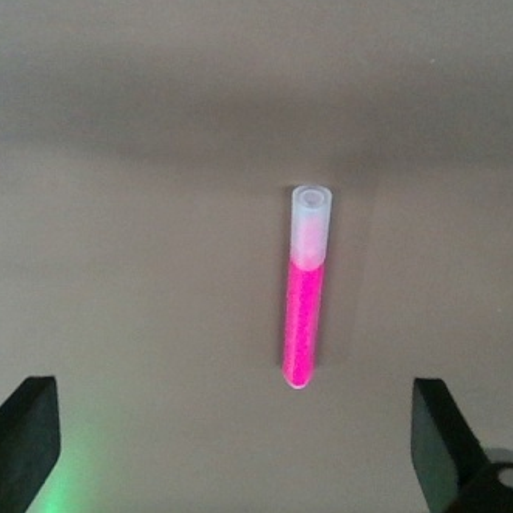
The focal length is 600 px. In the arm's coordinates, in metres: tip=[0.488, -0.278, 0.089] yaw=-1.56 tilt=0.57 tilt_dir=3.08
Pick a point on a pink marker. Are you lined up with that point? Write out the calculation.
Pink marker: pixel (310, 200)
Going straight down, the gripper lands at: (257, 192)
Offset right in the picture: about 0.022 m
Offset up in the picture: about 0.000 m
Picture right, in the arm's axes = (cos(yaw), sin(yaw)) = (cos(-1.56), sin(-1.56)) = (0.011, -1.000)
Picture up, in the arm's axes = (-sin(yaw), cos(yaw)) = (1.000, 0.011)
Move = offset right * picture right + offset up * picture up = 0.022 * (0.011, -1.000) + 0.000 * (1.000, 0.011) = (0.000, -0.022) m
Target = tip + move = (0.488, -0.278) + (0.000, -0.022) = (0.488, -0.300) m
Length of the move = sqrt(0.000^2 + (-0.022)^2) = 0.022 m
Lined up (within 0.02 m)? 0.022 >= 0.02, so no
